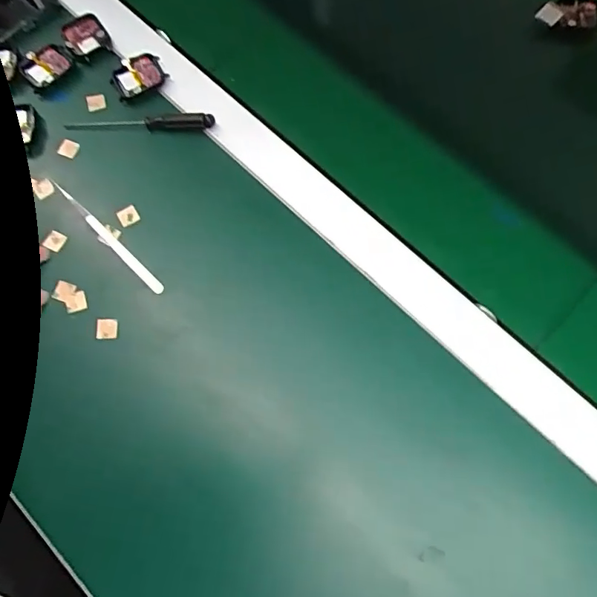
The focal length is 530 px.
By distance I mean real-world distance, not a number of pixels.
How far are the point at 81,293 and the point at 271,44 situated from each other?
11.91 inches

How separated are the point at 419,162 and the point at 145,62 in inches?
10.85

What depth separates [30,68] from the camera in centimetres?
48.2

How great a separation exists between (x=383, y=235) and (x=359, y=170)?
0.491 ft

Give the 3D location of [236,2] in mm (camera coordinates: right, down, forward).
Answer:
(-62, -297, 530)

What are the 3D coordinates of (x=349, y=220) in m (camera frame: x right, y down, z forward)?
(0.042, -0.065, 0.440)

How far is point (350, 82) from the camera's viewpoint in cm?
51.2

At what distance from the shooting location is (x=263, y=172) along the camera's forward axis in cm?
45.8

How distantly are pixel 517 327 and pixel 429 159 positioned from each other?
0.199 metres

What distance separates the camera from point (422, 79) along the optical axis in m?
0.758

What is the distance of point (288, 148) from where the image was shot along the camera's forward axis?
0.464m

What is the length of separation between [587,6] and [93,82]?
1.536 ft

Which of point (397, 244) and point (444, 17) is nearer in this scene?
point (397, 244)

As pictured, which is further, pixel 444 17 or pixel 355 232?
pixel 444 17

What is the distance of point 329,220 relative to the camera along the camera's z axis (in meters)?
0.441

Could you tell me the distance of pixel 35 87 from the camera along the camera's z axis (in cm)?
48.2

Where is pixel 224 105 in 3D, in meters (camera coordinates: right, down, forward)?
(-0.066, -0.173, 0.474)

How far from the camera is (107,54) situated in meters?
0.489

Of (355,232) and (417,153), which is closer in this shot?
(355,232)

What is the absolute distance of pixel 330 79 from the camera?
20.21 inches

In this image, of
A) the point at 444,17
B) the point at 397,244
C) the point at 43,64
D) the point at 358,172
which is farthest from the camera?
the point at 444,17

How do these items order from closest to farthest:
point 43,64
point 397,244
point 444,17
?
point 397,244, point 43,64, point 444,17

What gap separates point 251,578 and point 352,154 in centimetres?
40.8
